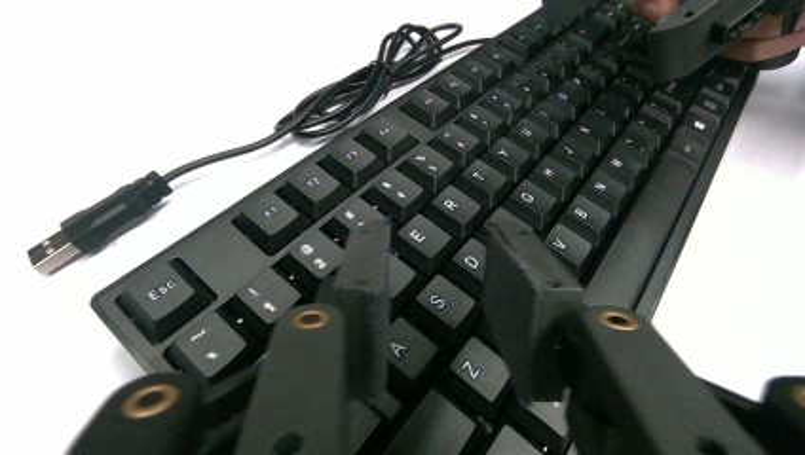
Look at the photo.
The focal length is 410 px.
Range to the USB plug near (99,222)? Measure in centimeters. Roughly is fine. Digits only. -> 13
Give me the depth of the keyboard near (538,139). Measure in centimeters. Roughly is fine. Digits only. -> 17
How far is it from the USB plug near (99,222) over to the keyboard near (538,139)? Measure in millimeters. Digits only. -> 164
